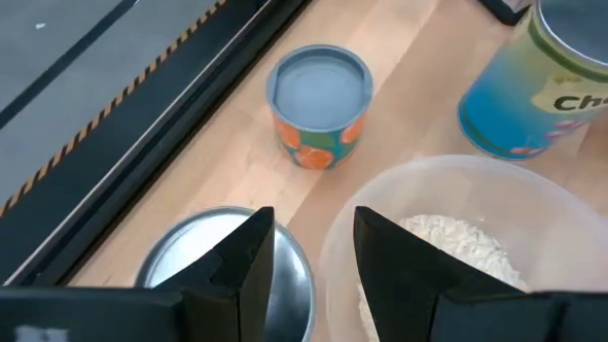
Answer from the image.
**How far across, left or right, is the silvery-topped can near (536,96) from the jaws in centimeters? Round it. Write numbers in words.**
right by thirteen centimetres

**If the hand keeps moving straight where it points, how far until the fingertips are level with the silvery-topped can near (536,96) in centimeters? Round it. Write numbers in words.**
nine centimetres

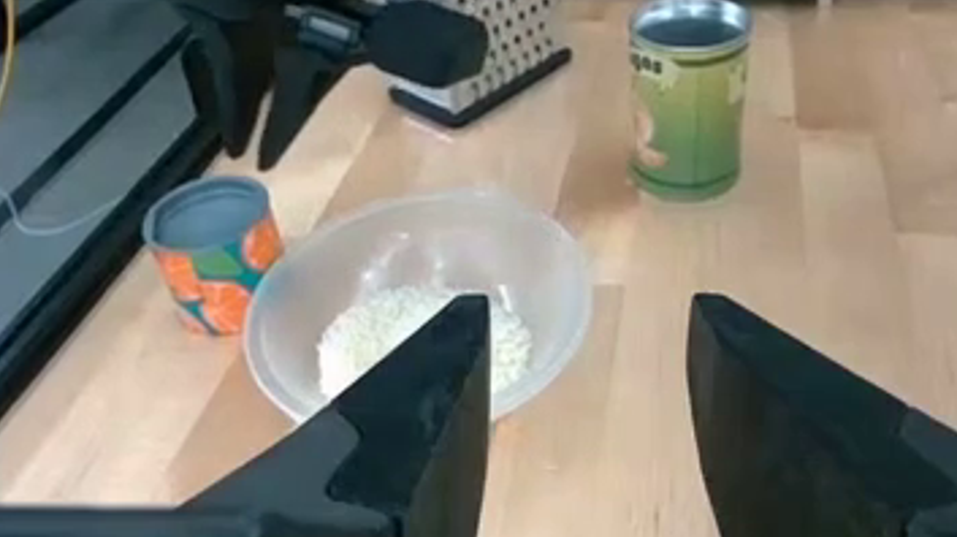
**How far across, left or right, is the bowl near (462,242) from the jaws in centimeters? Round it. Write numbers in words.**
left by three centimetres

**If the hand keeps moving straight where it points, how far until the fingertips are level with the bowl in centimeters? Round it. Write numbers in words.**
thirty-two centimetres

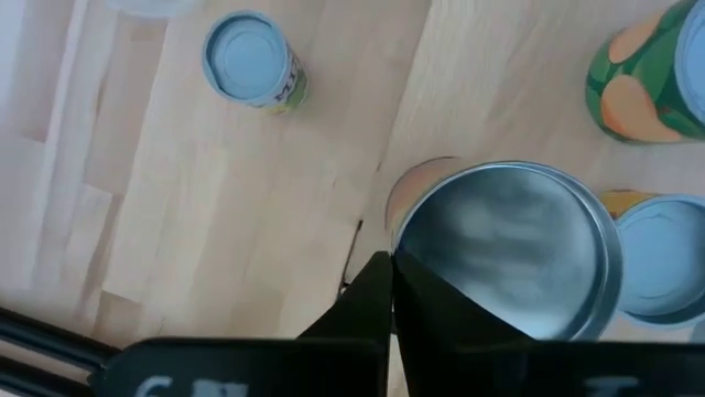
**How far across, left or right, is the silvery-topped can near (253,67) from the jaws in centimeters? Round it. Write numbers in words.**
left by nine centimetres

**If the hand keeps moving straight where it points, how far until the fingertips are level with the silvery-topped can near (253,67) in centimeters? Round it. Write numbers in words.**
eighteen centimetres

